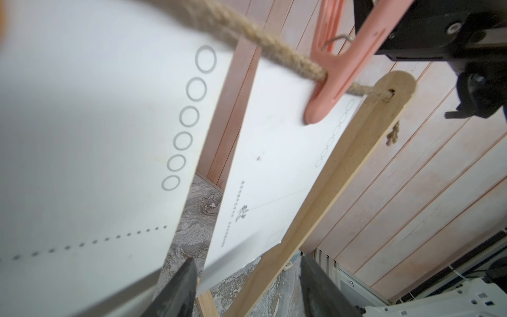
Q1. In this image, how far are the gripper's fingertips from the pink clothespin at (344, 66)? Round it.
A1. The gap between the jaw tips and the pink clothespin at (344, 66) is about 4 inches.

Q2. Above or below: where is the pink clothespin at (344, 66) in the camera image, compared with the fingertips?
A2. In the camera image, the pink clothespin at (344, 66) is above the fingertips.

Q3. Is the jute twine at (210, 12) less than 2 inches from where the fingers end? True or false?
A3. False

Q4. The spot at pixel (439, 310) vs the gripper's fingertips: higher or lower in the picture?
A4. In the picture, the spot at pixel (439, 310) appears lower than the gripper's fingertips.

